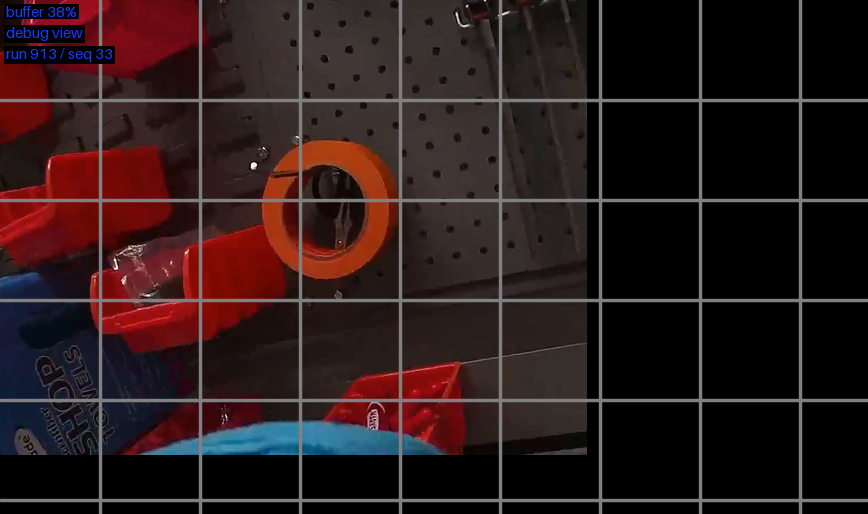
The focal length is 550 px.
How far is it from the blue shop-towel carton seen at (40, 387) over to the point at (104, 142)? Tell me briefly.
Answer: About 28.7 cm, straight-line.
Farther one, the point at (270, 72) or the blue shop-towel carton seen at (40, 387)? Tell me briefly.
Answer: The point at (270, 72) is the farther one.
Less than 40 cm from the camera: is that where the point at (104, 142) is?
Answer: no
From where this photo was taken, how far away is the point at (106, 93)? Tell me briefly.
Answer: Estimated at 63.3 cm.
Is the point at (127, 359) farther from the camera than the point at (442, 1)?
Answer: yes
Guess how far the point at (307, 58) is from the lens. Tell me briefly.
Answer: It's about 52.4 cm away.
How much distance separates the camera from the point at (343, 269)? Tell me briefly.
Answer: I'd estimate 46.6 cm.
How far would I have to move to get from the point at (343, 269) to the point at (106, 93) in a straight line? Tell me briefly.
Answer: Looks like 34.4 cm.
